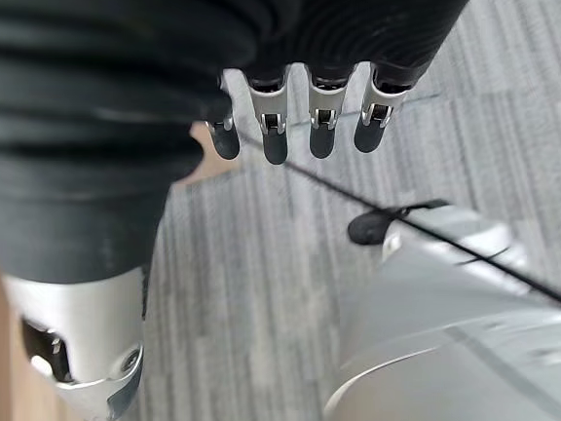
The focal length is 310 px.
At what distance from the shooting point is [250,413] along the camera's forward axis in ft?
1.925

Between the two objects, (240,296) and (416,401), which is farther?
(240,296)

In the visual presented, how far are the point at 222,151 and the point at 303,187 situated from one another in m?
0.492

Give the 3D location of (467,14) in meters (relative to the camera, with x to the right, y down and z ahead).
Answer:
(0.394, -0.413, 0.684)

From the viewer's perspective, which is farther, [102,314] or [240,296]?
[240,296]

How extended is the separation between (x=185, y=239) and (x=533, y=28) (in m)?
0.847

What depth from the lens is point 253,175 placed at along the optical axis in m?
0.679

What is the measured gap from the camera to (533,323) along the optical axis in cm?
19.2

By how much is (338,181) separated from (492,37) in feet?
1.413

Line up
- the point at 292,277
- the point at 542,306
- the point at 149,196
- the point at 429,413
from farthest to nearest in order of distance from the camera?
the point at 292,277, the point at 542,306, the point at 429,413, the point at 149,196

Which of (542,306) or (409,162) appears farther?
(409,162)

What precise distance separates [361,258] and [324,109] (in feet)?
1.638

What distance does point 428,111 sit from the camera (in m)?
0.657

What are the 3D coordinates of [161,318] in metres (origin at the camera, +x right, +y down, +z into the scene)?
(-0.260, 0.234, 0.645)

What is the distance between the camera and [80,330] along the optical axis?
0.062 meters

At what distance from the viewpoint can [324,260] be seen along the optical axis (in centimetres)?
62.5

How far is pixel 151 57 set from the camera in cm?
4.7

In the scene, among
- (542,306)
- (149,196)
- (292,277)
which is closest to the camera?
(149,196)

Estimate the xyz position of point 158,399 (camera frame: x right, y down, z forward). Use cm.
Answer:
(-25.5, 39.3, 61.4)

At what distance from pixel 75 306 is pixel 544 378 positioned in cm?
21.7

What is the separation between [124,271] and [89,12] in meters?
0.045

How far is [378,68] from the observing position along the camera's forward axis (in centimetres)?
11.5

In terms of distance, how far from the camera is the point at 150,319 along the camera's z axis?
0.648 metres
